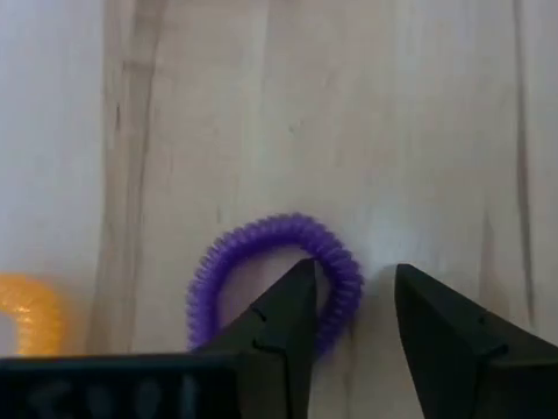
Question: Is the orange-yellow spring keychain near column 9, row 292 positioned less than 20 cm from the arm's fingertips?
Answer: Yes

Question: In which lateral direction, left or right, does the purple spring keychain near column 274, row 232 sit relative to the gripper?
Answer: Easy: left.

